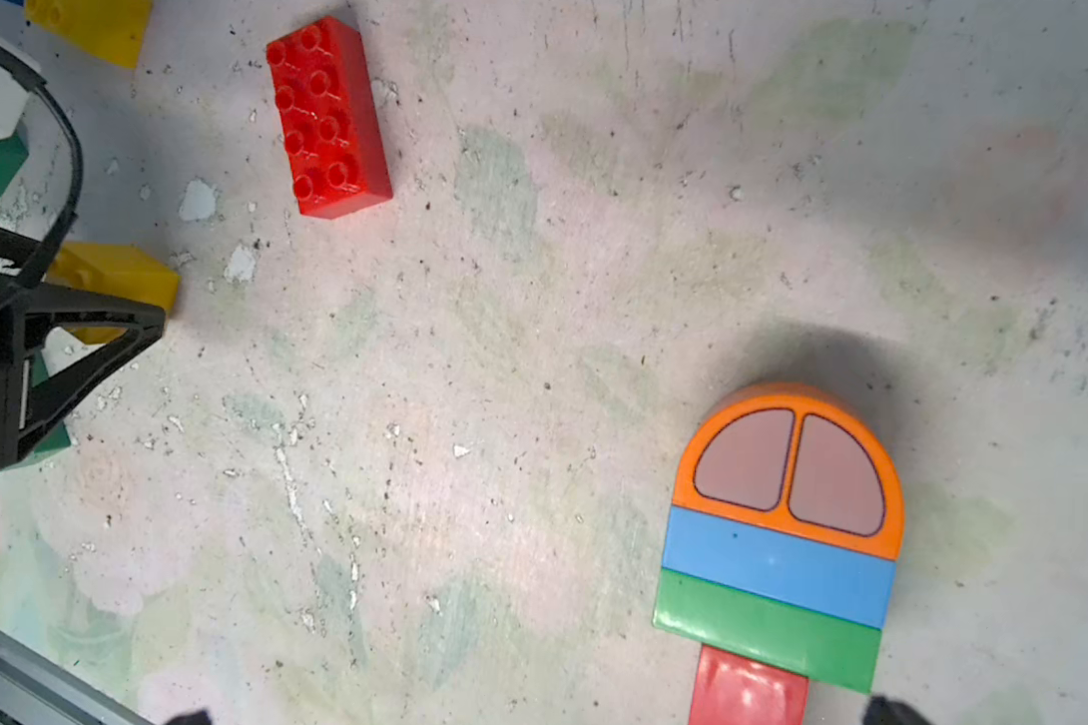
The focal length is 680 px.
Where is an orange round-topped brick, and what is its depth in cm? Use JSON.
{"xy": [783, 466], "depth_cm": 19.6}
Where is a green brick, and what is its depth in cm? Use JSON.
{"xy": [803, 641], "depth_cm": 19.8}
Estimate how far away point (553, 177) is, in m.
0.248
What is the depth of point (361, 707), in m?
0.297
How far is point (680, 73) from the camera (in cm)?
23.0
